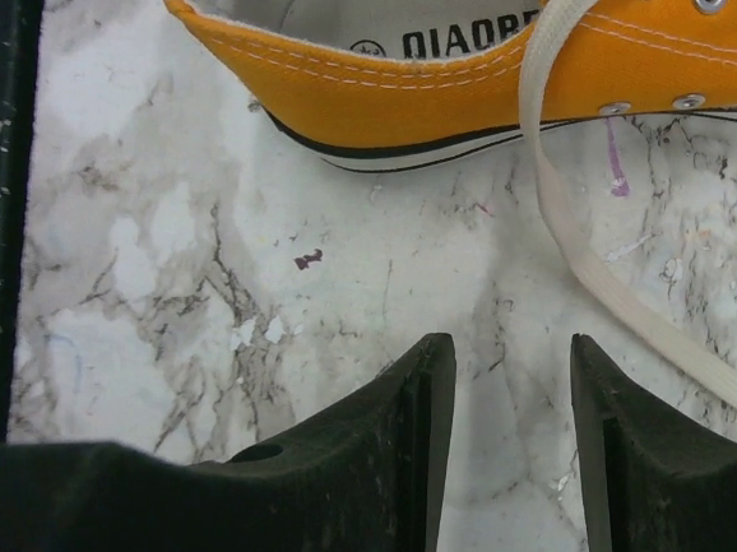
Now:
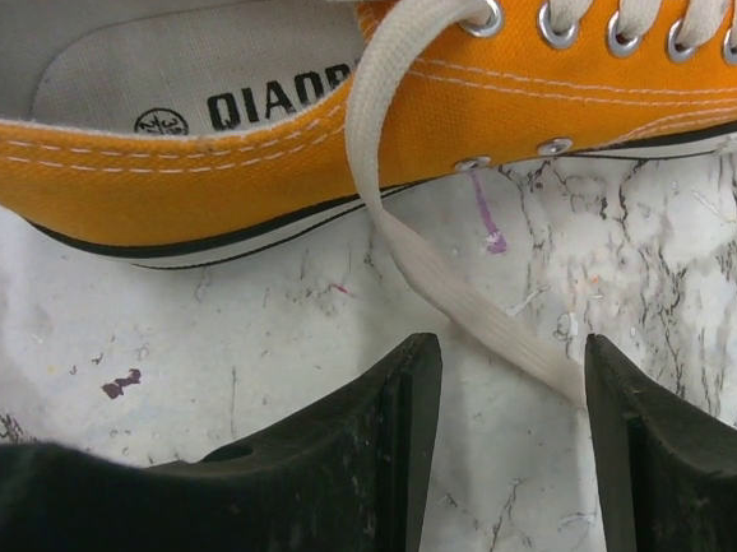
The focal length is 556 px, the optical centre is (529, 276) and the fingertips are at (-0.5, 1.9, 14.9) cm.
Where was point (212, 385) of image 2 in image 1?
[373, 272]
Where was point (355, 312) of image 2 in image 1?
[491, 230]
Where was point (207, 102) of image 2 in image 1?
[402, 38]
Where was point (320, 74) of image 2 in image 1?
[493, 22]
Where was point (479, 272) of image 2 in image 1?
[601, 210]
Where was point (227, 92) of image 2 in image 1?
[418, 31]
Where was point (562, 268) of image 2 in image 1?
[676, 217]
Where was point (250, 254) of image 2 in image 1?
[417, 167]
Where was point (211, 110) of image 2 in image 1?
[404, 45]
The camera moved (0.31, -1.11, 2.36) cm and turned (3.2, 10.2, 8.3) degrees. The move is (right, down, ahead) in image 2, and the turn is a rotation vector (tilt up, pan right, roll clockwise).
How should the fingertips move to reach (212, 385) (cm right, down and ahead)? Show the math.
Same point in image 1: (373, 272)
Lens distortion: small
Without the rotation = (373, 272) rotated by (-3.2, -10.2, -8.3) degrees = (263, 336)
Parallax in x = 263 - 212 = 51 px
Pixels from centre = 263 - 529 = -266 px
Depth = (focal length × move right - pixels from centre × move ahead) / parallax = (556 × 0.31 - (-266) × 2.36) / 51 = (172.36 - (-627.76)) / 51 = 800.12 / 51 = 15.7 cm
Right of the camera ≈ -9.1 cm
Down from the camera ≈ 3.1 cm
From the fingertips = (right, down, depth) - fingertips = (-9.1, 3.1, 15.7) - (-0.5, 1.9, 14.9) = (-8.6, 1.2, 0.8) cm
Between the fingers? no
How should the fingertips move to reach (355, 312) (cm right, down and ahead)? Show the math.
Same point in image 1: (491, 230)
Lens distortion: small
Without the rotation = (491, 230) rotated by (-3.2, -10.2, -8.3) degrees = (386, 274)
Parallax in y = 274 - 312 = -38 px
Pixels from centre = 274 - 276 = -2 px
Depth = (focal length × move down - pixels from centre × move ahead) / parallax = (556 × (-1.11) - (-2) × 2.36) / (-38) = (-617.16 - (-4.72)) / (-38) = -612.44 / (-38) = 16.1 cm
Right of the camera = (x - centre x) × depth / focal length = (355 - 529) × 16.1 / 556 = -5.0 cm
Down from the camera = (y - centre y) × depth / focal length = (312 - 276) × 16.1 / 556 = 1.0 cm
From the fingertips = (right, down, depth) - fingertips = (-5.0, 1.0, 16.1) - (-0.5, 1.9, 14.9) = (-4.5, -0.9, 1.2) cm
Between the fingers? maybe
